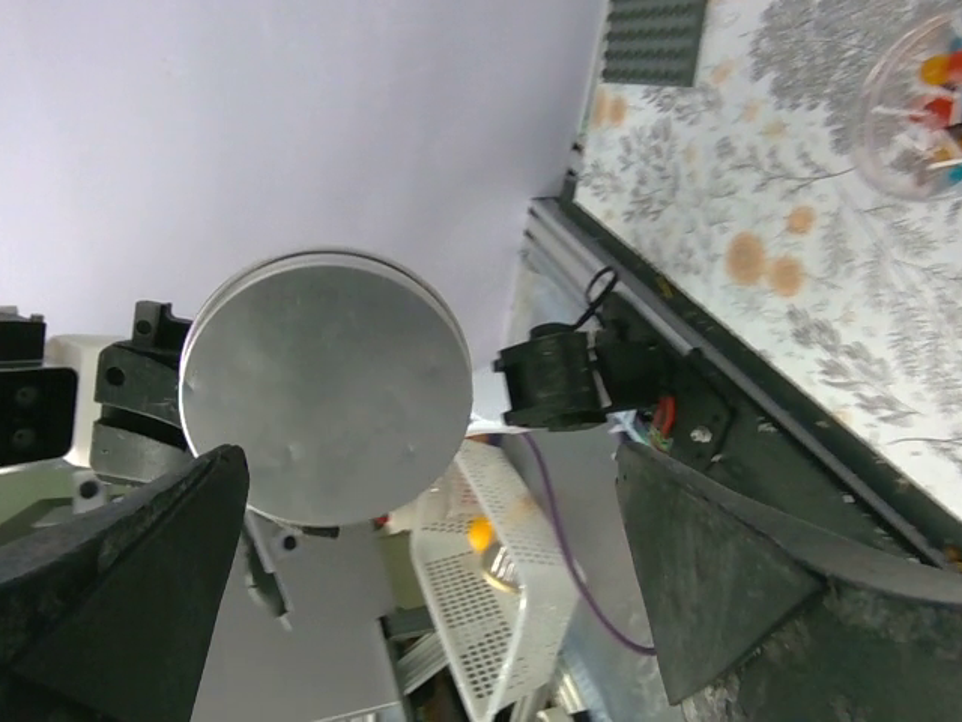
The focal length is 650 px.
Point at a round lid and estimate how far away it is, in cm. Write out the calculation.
Location: (323, 357)
Edge pixels: (181, 388), (471, 388)
Apparent span = 471 - 181 = 290 px
Actual span ≈ 8.1 cm
Depth = focal length * actual span / apparent span = 650 * 8.1 / 290 = 18.2 cm
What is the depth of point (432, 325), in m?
0.183
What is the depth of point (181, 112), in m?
0.640
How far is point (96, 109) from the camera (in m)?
0.618
